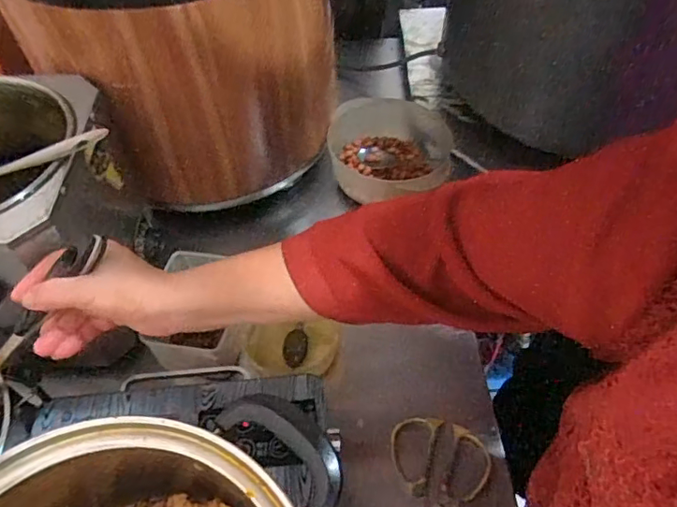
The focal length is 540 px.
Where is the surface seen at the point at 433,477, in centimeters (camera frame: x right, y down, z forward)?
(9.2, 21.8, 52.7)

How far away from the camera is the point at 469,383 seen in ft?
1.950

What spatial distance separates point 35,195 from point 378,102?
454 mm

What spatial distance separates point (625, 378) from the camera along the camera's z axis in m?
0.267

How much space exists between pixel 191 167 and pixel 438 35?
492mm

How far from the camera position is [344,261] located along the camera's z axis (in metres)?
0.391

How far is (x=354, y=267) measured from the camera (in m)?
0.392

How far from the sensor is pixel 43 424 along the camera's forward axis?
514mm

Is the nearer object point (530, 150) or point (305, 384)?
point (305, 384)

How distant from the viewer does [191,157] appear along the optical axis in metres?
0.623

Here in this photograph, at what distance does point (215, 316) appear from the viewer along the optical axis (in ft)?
1.367

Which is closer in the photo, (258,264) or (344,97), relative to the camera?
(258,264)

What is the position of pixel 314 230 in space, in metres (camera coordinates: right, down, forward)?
(-0.019, -0.018, 0.419)

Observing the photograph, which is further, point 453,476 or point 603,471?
point 453,476

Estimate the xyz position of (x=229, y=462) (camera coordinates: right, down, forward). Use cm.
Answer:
(-7.3, 14.0, 36.0)

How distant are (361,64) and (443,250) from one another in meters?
0.568

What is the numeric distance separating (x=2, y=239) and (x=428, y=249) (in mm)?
326

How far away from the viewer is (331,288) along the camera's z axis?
0.402 metres

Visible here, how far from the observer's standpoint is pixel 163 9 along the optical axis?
475mm

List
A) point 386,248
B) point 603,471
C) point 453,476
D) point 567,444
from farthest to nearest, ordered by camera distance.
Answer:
point 453,476
point 386,248
point 567,444
point 603,471

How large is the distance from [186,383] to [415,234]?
299 mm

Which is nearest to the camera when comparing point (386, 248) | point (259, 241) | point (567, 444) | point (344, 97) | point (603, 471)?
point (603, 471)

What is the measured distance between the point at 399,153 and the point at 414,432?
1.272 ft
